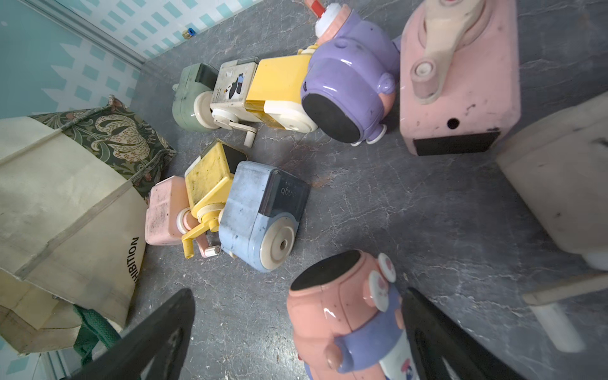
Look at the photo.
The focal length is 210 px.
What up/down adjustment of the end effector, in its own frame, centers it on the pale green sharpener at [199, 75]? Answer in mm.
83 up
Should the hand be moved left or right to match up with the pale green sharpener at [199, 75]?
left
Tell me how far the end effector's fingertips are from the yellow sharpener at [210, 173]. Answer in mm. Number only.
203
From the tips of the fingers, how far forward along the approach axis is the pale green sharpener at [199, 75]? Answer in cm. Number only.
28.0
